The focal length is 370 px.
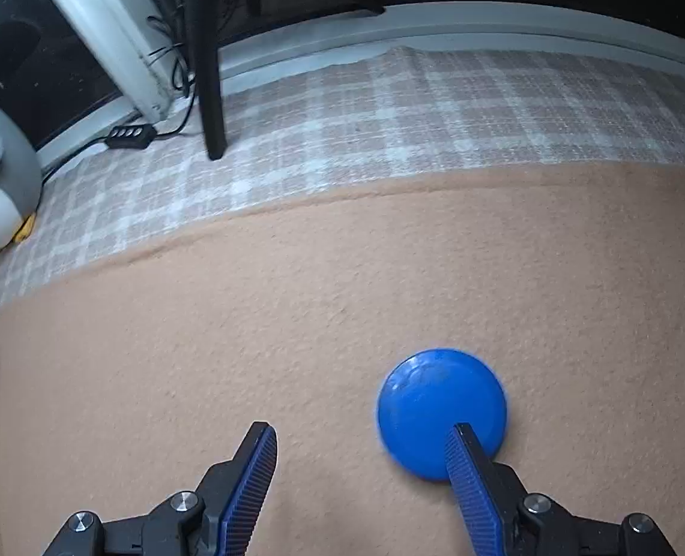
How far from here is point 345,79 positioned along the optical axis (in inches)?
10.24

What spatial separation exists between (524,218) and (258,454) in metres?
0.164

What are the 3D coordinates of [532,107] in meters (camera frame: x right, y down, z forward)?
(0.128, -0.124, 0.214)

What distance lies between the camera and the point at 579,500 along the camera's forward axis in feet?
0.360

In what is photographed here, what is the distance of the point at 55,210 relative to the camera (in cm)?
29.0

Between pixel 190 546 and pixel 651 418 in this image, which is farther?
pixel 651 418

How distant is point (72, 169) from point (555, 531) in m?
0.464

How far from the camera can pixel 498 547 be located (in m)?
0.055

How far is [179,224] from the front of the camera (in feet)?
0.730

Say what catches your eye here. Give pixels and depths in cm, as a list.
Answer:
- blue disc (442, 412): 12.9 cm
- tan felt mat (237, 302): 18.5 cm

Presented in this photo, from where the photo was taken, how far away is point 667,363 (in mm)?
124

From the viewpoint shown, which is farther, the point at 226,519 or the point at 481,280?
the point at 481,280

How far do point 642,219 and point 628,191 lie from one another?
0.068 ft

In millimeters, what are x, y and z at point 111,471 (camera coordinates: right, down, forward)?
(-134, 102, 158)

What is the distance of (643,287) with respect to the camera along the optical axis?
0.470 ft

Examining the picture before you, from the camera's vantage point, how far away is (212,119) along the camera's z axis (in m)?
0.227

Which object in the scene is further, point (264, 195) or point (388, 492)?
point (264, 195)

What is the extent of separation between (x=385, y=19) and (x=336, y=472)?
0.342 meters
